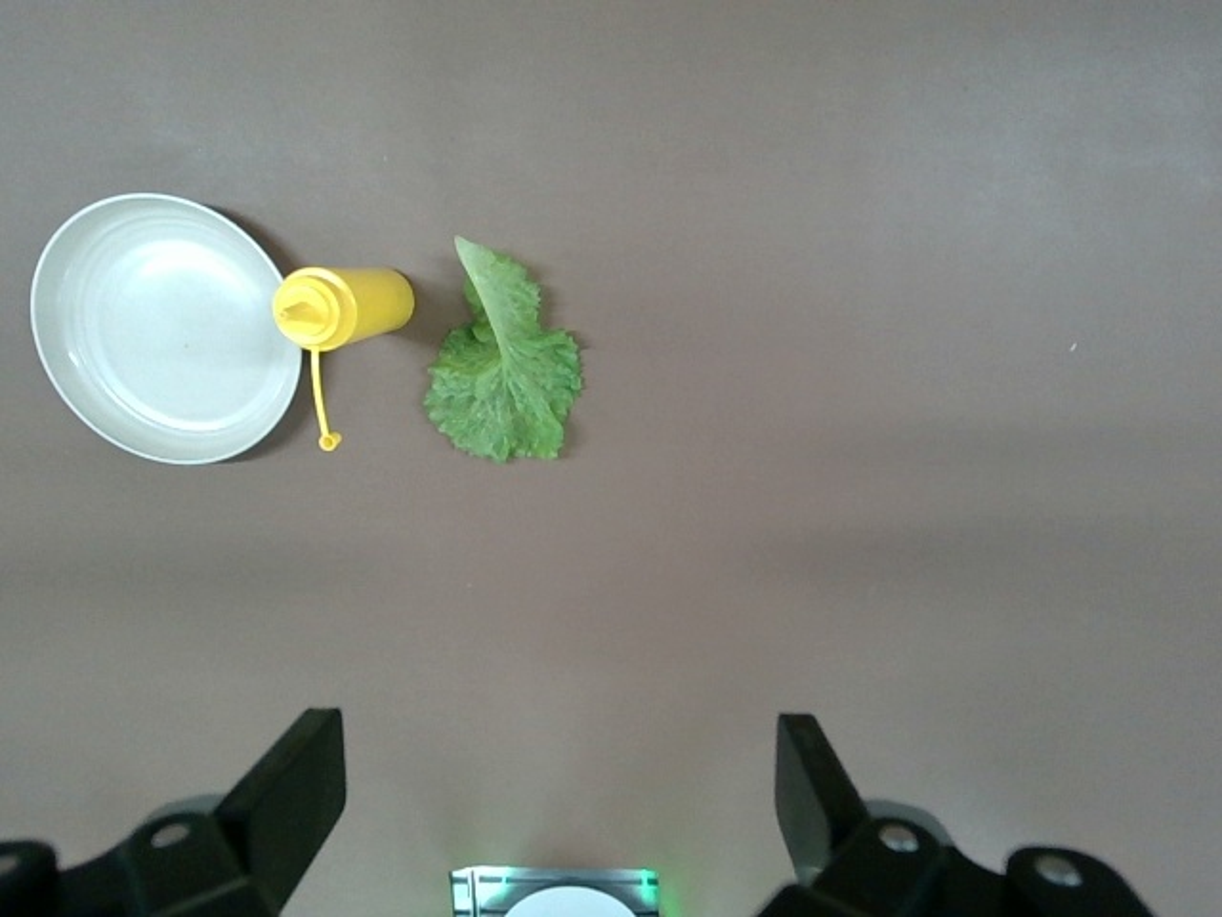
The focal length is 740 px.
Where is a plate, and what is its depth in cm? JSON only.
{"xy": [159, 339], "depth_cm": 56.3}
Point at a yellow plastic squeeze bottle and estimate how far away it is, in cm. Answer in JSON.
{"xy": [325, 306], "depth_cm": 41.0}
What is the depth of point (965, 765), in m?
0.66
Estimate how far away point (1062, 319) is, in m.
0.56
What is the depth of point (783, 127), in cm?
52.3
